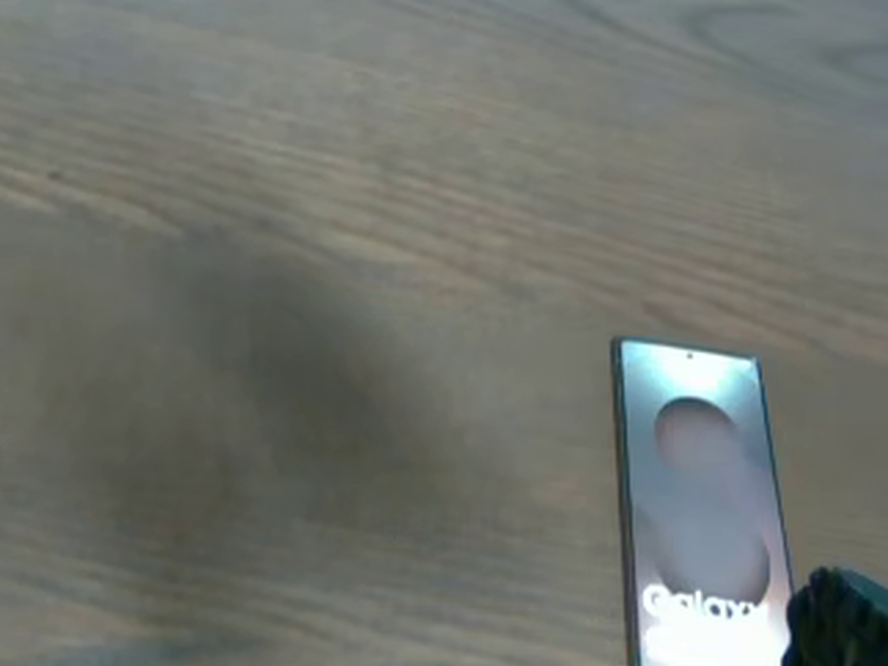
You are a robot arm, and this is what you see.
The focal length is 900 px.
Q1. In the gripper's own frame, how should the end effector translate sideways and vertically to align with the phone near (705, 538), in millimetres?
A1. 151 millimetres to the right, 201 millimetres down

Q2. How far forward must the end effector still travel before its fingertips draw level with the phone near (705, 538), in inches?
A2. approximately 10 inches

